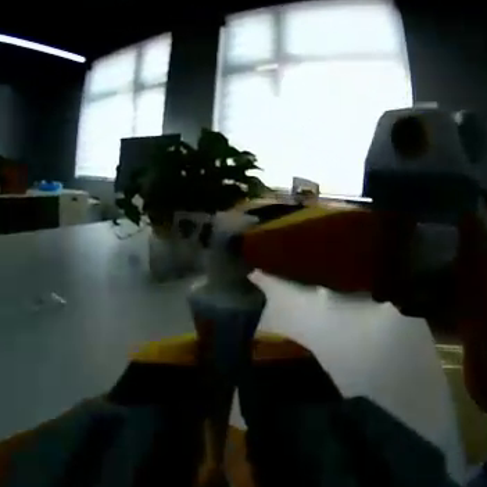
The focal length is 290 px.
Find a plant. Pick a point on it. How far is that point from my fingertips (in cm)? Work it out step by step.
Where the fingertips would meet: pixel (219, 317), depth ≈ 12.4 cm
Plant: pixel (206, 179), depth ≈ 78.6 cm
Forward = object depth - fingertip depth = 78.6 - 12.4 = 66.2 cm
Right of the fingertips ≈ -5.0 cm
Down from the fingertips ≈ -12.0 cm
Straight-line distance = sqrt(forward^2 + right^2 + down^2) = sqrt(66.2^2 + (-5.0)^2 + (-12.0)^2) = 67.5 cm
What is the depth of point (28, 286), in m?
0.445
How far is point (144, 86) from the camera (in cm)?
310.4
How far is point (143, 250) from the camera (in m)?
0.818
